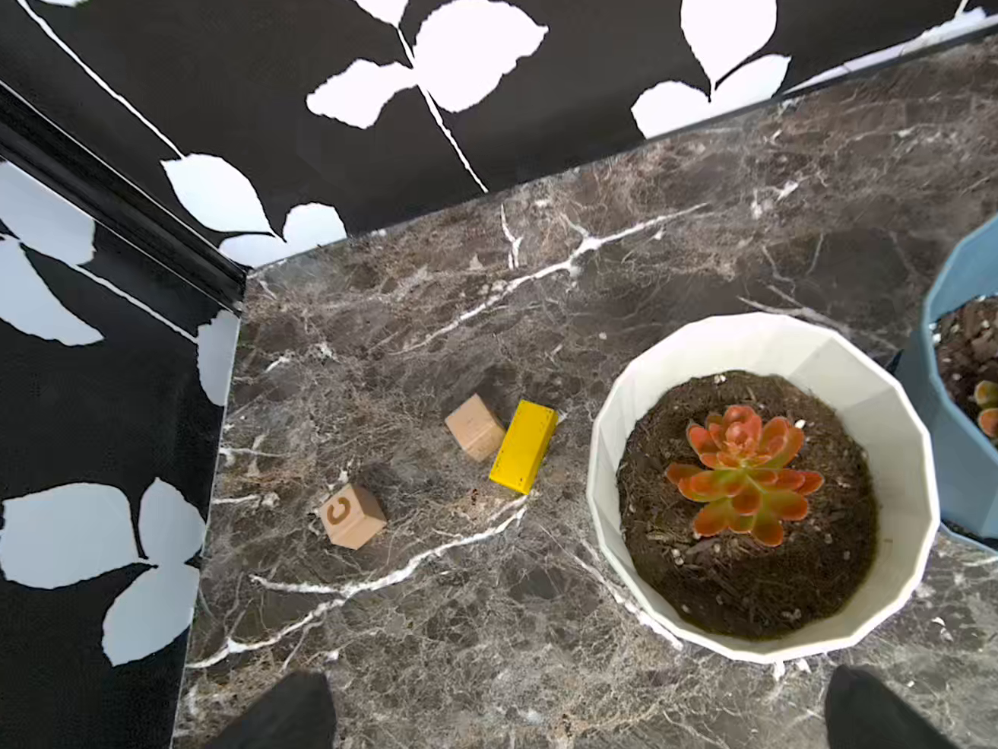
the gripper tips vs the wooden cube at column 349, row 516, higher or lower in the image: Lower.
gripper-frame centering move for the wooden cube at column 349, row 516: Left 158 mm and down 140 mm.
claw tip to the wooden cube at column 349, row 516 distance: 308 mm.
